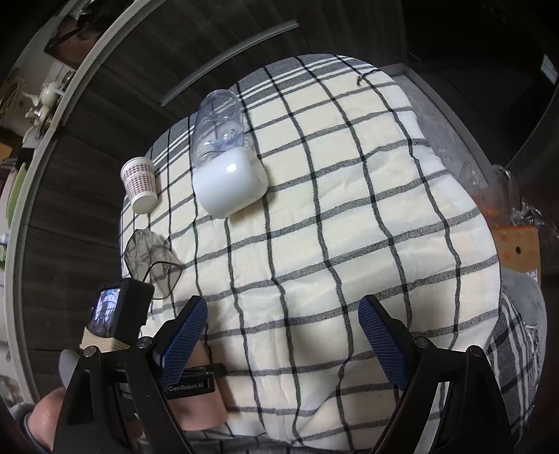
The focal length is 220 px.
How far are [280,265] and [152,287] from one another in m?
0.13

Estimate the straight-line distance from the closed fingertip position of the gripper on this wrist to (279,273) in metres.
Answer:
0.10

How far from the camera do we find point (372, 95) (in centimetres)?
22.2

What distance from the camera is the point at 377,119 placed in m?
0.21

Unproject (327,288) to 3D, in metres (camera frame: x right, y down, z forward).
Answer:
(0.044, 0.047, 0.203)

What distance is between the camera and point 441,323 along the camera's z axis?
149 millimetres

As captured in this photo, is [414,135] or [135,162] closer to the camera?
[414,135]

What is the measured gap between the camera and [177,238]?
304 mm

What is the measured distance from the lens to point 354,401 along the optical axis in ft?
0.54

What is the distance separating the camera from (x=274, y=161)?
0.26m

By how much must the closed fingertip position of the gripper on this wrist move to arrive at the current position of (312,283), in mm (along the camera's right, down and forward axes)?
(29, 7, 81)

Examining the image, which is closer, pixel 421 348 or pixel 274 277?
pixel 421 348

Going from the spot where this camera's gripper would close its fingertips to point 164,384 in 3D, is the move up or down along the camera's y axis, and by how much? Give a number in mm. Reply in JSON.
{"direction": "down", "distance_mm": 17}

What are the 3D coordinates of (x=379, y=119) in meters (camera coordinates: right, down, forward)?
(0.117, -0.147, 0.213)

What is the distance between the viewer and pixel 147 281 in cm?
31.1

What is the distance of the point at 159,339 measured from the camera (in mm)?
71

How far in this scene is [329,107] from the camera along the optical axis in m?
0.24

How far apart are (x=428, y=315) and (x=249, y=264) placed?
0.20m

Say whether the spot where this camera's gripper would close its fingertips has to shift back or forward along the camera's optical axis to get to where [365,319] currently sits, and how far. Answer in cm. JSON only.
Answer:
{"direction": "back", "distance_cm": 2.7}

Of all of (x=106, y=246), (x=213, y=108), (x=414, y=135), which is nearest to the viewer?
(x=414, y=135)

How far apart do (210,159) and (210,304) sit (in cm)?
17.7

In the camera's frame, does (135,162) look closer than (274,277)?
No

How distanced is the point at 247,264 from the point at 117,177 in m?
0.97

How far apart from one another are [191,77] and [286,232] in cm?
75.6

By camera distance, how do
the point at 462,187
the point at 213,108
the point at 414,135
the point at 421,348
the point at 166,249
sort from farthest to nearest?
the point at 166,249, the point at 213,108, the point at 414,135, the point at 462,187, the point at 421,348

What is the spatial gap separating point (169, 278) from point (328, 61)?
437mm

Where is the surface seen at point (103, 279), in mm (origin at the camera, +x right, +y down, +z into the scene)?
(-688, 150, 603)
